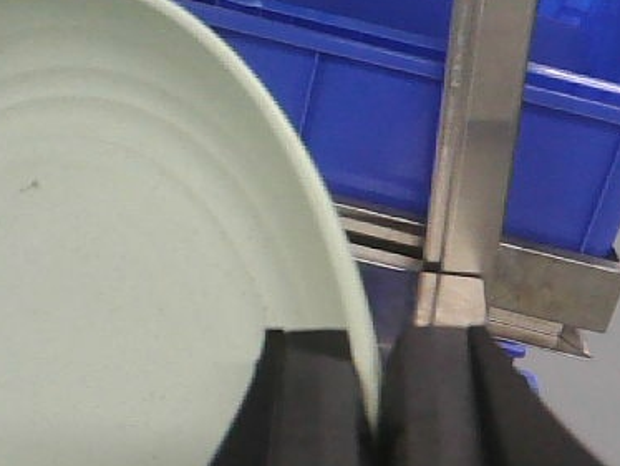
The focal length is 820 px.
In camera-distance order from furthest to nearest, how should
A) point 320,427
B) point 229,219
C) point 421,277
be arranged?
point 421,277 > point 229,219 > point 320,427

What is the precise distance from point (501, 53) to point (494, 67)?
0.039 feet

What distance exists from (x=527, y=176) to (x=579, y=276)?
0.342 ft

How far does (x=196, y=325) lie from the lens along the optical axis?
0.544 ft

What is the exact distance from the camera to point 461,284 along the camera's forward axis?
703 mm

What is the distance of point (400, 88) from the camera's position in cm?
73.4

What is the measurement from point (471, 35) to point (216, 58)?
20.60 inches

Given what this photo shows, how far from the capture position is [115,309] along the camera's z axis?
0.176 m

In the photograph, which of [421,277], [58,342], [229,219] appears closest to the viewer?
[229,219]

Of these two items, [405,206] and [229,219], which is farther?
[405,206]

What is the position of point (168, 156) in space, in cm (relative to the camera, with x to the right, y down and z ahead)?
(-2.9, -1.6, 17.0)

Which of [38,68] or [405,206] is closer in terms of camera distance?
[38,68]

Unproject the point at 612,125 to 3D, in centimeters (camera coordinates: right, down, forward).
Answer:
(27.3, -9.7, 71.9)

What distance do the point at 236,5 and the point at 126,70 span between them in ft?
1.925

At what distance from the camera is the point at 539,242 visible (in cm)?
77.6

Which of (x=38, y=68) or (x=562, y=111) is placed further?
(x=562, y=111)

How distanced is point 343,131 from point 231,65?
2.043ft

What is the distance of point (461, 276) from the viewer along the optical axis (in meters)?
0.720

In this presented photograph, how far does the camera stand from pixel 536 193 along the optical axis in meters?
0.758

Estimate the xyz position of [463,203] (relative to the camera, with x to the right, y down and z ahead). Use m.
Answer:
(0.131, -0.025, 0.693)

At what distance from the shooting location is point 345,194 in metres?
0.784

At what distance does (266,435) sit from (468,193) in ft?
2.018

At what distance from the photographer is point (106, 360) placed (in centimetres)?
17.4
